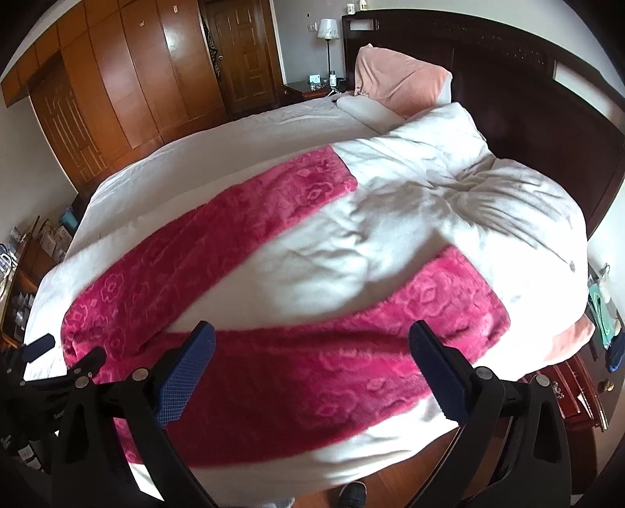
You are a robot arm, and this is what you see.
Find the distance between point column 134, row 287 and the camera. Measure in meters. 0.437
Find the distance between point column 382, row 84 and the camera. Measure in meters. 1.026
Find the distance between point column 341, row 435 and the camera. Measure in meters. 0.272
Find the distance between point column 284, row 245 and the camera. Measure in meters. 0.480
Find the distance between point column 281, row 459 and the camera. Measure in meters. 0.258
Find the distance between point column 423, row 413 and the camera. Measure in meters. 0.275
